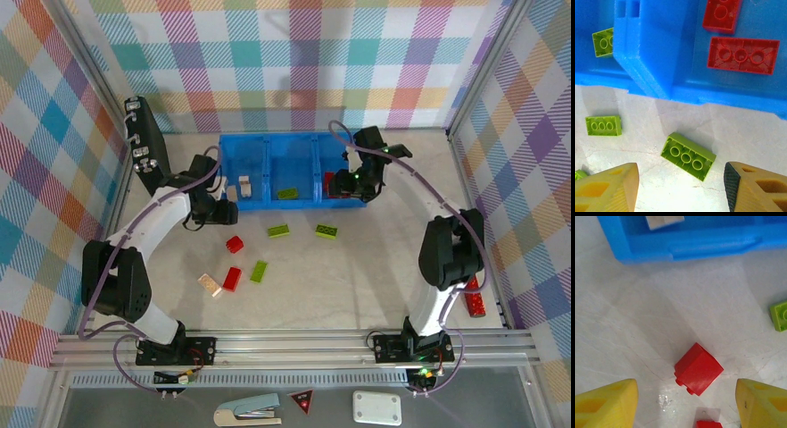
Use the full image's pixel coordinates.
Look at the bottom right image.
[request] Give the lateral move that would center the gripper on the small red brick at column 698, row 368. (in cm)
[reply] Should be 1.3 cm right.
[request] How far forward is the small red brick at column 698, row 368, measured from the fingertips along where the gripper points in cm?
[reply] Looks like 6.6 cm.
